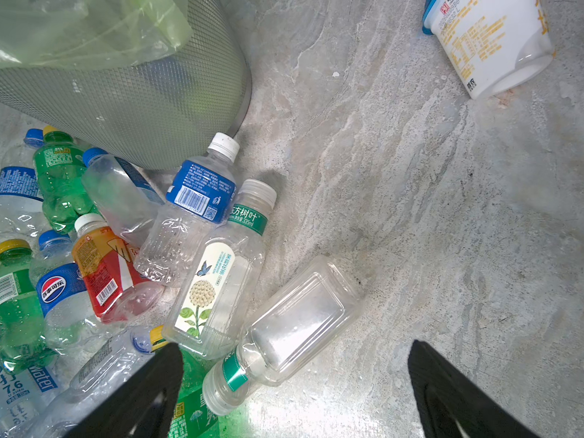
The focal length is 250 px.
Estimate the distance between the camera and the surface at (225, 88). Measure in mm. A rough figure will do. 279
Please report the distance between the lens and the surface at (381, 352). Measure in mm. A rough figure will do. 231
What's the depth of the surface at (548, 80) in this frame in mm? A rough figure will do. 245
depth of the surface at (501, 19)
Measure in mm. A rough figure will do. 204
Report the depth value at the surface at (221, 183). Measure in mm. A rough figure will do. 261
